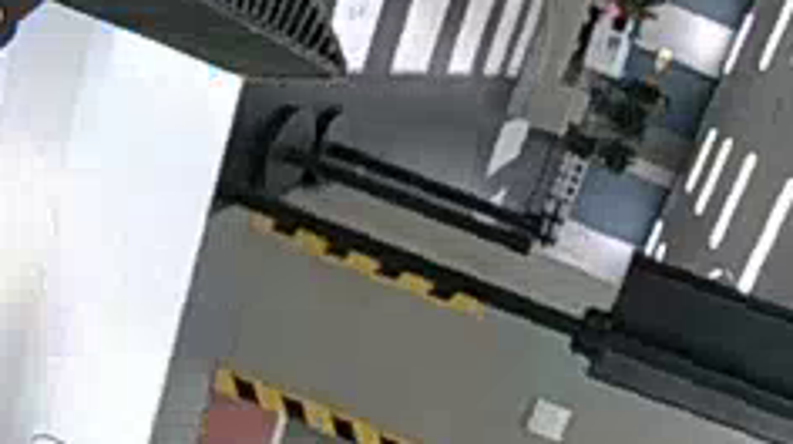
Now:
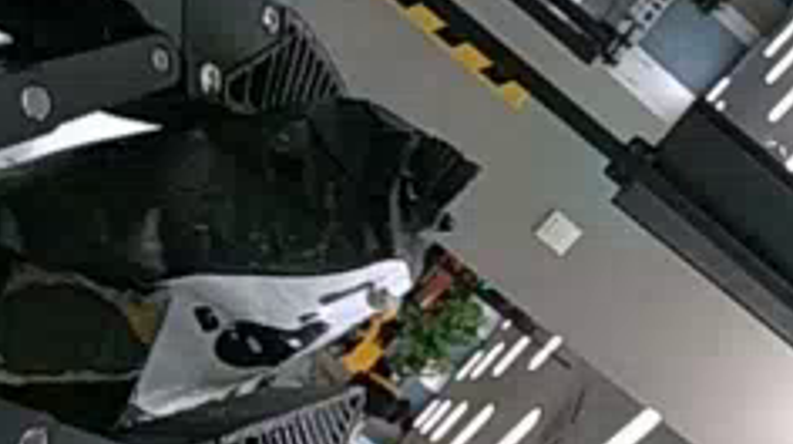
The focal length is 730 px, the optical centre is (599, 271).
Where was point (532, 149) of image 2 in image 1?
[497, 349]
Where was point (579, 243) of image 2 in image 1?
[571, 424]
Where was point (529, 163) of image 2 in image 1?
[498, 363]
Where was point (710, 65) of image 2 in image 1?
[640, 216]
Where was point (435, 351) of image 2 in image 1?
out of view
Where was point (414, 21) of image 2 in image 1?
[353, 268]
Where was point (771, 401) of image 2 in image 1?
out of view
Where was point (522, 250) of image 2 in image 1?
out of view
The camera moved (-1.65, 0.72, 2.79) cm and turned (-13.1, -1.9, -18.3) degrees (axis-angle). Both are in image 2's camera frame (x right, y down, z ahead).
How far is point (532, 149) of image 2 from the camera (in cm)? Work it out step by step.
In image 1: (497, 349)
Lens distortion: small
Corrected for the turn = (497, 349) rotated by (13.1, 1.9, 18.3) degrees = (528, 152)
Disparity in x = 528 - 532 = -4 px, too small to triangulate
Depth ≈ 237.8 cm
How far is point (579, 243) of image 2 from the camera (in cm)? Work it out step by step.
In image 1: (571, 424)
Lens distortion: small
Corrected for the turn = (571, 424) rotated by (13.1, 1.9, 18.3) degrees = (576, 245)
Disparity in x = 576 - 579 = -3 px, too small to triangulate
Depth ≈ 248.7 cm
